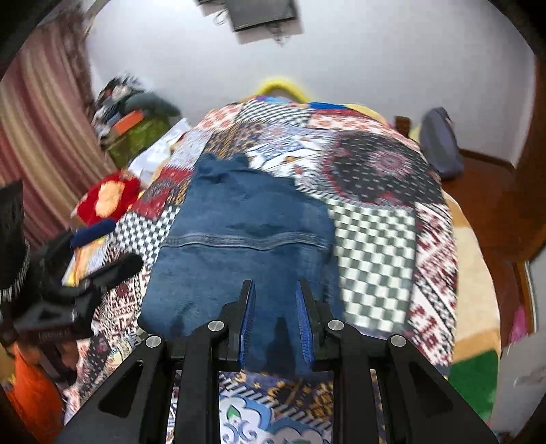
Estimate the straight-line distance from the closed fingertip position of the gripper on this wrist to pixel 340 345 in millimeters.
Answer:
67

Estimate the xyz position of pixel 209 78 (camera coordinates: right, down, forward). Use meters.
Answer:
(-0.481, -1.107, 1.187)

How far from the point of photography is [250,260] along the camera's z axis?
213 mm

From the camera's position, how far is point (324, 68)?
39.77 inches

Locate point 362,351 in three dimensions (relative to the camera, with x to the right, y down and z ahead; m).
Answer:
(0.030, 0.042, 0.060)

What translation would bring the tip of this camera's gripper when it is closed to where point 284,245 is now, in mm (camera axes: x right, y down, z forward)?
(8, -21, 81)

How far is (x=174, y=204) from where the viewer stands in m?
0.462

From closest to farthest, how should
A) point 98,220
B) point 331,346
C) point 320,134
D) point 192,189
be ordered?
1. point 331,346
2. point 192,189
3. point 320,134
4. point 98,220

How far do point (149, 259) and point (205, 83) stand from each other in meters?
1.435

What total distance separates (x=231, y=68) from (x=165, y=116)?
749 millimetres

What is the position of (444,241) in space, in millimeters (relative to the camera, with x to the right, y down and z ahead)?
(247, 17, 232)

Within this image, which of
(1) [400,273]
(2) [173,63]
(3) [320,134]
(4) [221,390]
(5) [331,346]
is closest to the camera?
(5) [331,346]

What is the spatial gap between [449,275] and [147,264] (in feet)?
1.840

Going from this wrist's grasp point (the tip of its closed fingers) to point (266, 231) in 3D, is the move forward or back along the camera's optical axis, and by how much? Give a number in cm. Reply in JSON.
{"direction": "forward", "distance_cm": 9.4}

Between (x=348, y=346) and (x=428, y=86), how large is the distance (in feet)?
5.200

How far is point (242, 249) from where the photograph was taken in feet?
0.725

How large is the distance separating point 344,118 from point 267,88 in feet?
3.058

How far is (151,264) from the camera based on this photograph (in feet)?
1.344

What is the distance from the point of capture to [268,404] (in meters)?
0.161

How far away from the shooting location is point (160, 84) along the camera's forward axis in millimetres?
1223

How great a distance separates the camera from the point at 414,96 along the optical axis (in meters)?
0.949

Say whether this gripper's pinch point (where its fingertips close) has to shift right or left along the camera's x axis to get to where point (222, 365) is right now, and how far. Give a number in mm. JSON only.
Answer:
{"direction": "left", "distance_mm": 20}

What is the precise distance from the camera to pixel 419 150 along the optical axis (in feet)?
1.515

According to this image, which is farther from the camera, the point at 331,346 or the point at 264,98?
the point at 264,98

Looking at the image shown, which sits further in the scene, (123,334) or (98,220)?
(98,220)

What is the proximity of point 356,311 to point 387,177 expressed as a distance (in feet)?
0.826
